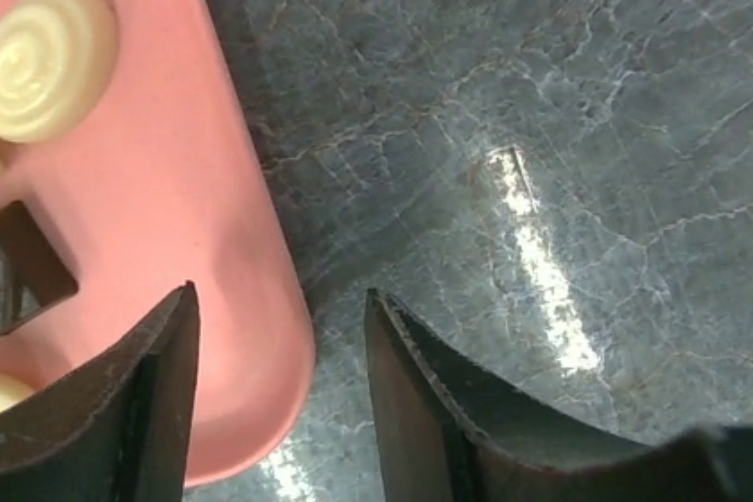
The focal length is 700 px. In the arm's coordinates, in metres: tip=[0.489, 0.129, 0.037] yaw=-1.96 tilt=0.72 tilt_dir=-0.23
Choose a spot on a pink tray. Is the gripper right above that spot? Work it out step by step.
Pink tray: pixel (153, 201)
Going straight down, the gripper lands at: (290, 287)
Gap right in the image ≈ -0.033 m
Gap up in the image ≈ 0.019 m
Image right, in the arm's axes = (cos(yaw), sin(yaw)) = (cos(-1.96), sin(-1.96)) = (-0.379, -0.925)
Image up, in the arm's axes = (-sin(yaw), cos(yaw)) = (0.925, -0.379)
Move = gap right * image right + gap up * image up = -0.033 * (-0.379, -0.925) + 0.019 * (0.925, -0.379) = (0.030, 0.023) m
New position = tip + move = (0.489, 0.129) + (0.030, 0.023) = (0.519, 0.152) m
Distance to move = sqrt(0.030^2 + 0.023^2) = 0.038 m
Lined up (within 0.02 m)? 0.038 >= 0.02, so no
